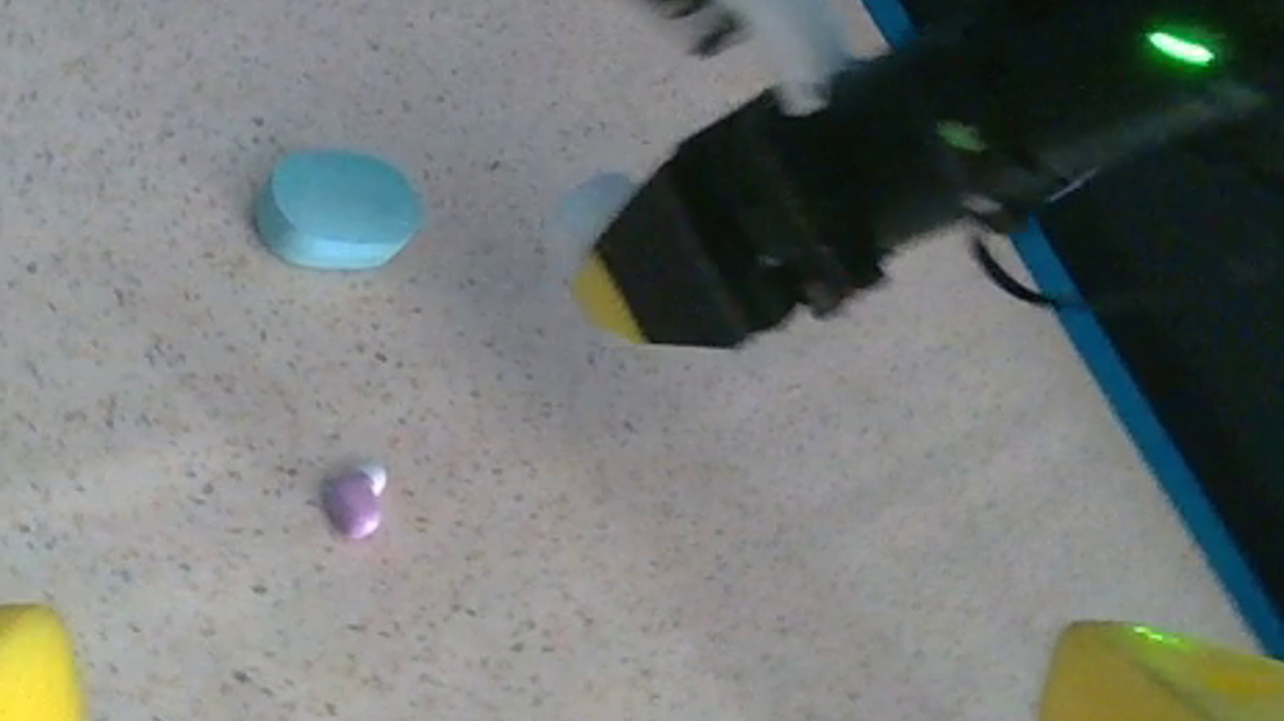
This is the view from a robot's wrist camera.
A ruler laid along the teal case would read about 6.3 centimetres.
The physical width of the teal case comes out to 4.5 centimetres.
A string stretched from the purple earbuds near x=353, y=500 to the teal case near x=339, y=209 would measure 10.6 centimetres.
